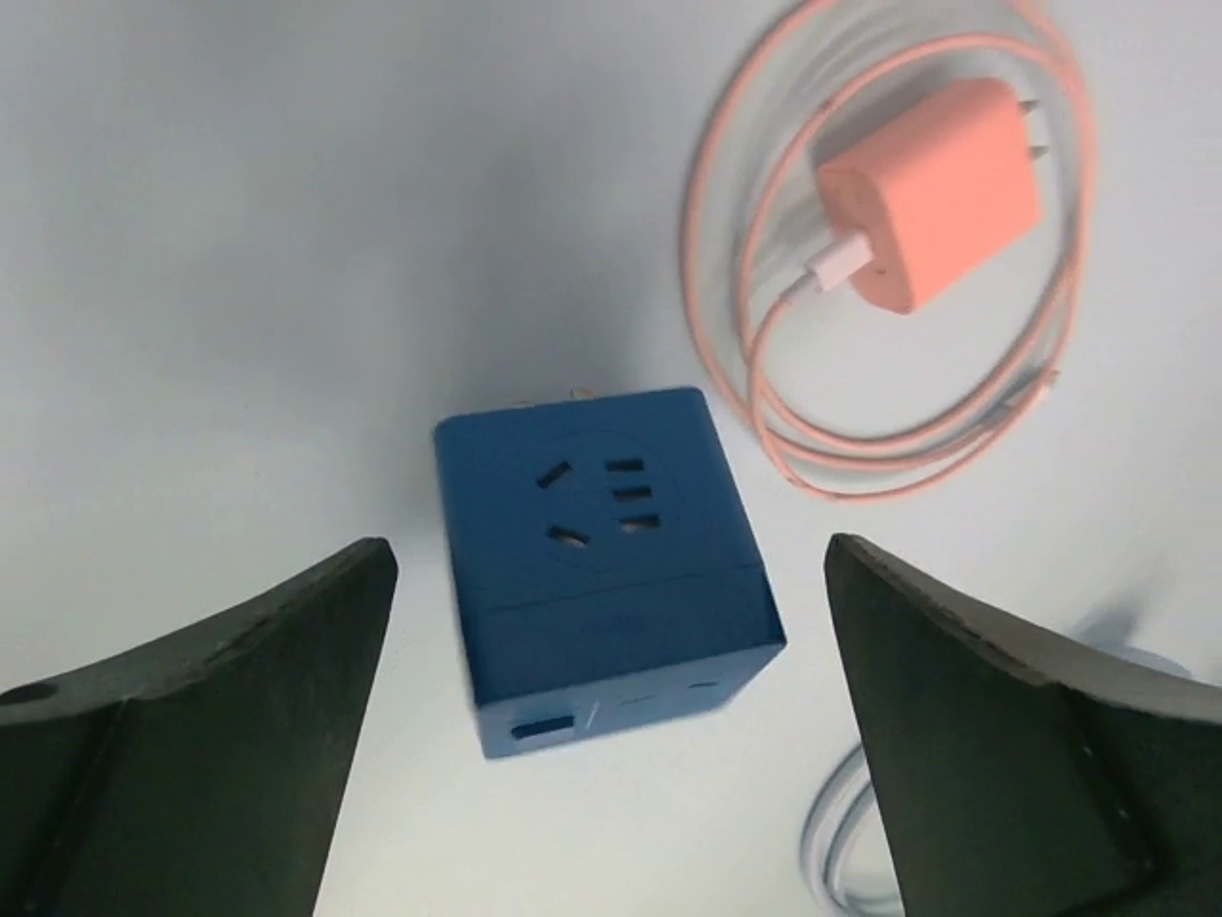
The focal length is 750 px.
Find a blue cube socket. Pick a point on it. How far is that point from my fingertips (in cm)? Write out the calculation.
Where the fingertips would meet: pixel (608, 553), depth ≈ 14.9 cm
Blue cube socket: pixel (604, 554), depth ≈ 13.0 cm
Ahead = object depth - fingertip depth = 13.0 - 14.9 = -1.9 cm
Right of the fingertips ≈ 0.0 cm
Down from the fingertips ≈ -0.2 cm
Straight-line distance = sqrt(ahead^2 + right^2 + down^2) = sqrt((-1.9)^2 + 0.0^2 + (-0.2)^2) = 1.9 cm
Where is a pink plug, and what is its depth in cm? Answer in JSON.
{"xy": [927, 191], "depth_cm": 17.5}
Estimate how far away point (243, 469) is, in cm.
17.3
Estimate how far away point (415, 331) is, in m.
0.174
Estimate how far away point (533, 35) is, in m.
0.158
